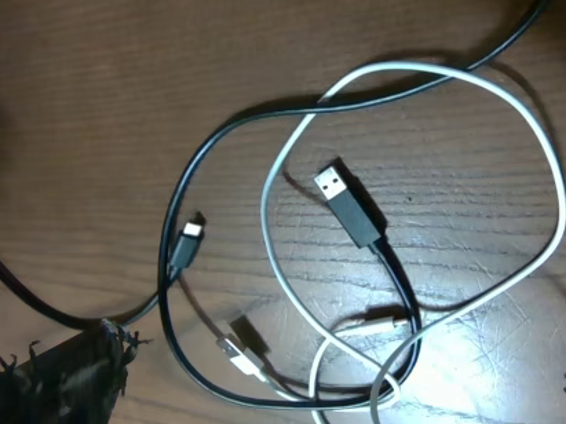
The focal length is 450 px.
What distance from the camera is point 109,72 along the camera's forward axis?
238 millimetres

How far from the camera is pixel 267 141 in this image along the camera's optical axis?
0.701 ft

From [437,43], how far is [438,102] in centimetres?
2.3

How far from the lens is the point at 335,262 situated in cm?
21.6

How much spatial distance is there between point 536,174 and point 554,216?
20 mm

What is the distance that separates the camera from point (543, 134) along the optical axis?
6.37 inches

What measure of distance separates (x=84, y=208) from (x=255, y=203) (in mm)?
107

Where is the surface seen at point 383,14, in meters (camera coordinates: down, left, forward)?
(-0.081, -0.041, 0.179)

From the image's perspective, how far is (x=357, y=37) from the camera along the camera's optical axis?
185 millimetres

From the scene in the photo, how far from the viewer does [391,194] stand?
0.196 m

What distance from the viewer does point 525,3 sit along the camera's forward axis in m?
0.158

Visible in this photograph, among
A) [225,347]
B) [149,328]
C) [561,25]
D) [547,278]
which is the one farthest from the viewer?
[149,328]

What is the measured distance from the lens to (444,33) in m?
0.171

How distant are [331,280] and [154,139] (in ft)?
0.376

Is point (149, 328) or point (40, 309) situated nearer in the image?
point (149, 328)

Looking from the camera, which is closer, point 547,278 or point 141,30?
point 547,278

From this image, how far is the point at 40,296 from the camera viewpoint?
0.989 ft

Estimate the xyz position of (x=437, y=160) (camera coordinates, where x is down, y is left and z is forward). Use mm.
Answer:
(-22, -66, 185)

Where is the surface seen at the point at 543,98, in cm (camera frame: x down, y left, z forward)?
(-4.5, -10.2, 16.3)

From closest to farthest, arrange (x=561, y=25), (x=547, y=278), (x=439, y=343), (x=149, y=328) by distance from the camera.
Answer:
1. (x=561, y=25)
2. (x=547, y=278)
3. (x=439, y=343)
4. (x=149, y=328)

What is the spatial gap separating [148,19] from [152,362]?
192 mm

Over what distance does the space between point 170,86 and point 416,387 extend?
0.631ft

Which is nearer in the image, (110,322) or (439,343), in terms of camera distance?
(439,343)
